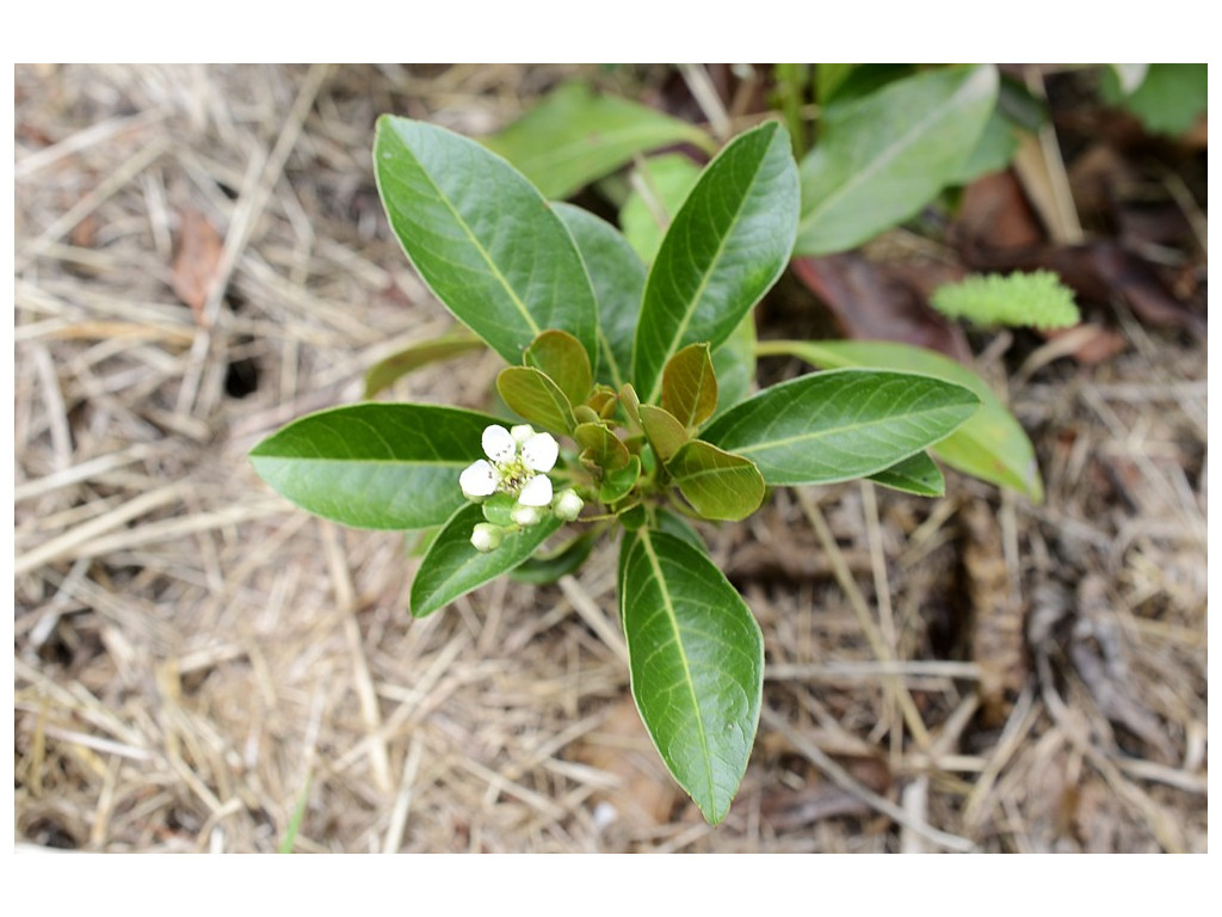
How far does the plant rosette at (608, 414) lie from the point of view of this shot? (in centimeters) About 28.2 centimeters.
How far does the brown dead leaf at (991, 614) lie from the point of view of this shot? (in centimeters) About 36.7 centimeters.
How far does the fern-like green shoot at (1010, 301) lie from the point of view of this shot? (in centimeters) About 34.0 centimeters.
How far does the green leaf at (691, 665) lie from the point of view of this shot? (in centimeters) About 27.5 centimeters.
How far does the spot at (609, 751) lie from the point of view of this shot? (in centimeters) About 35.8 centimeters.
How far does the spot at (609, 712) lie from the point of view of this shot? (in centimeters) About 36.1 centimeters.
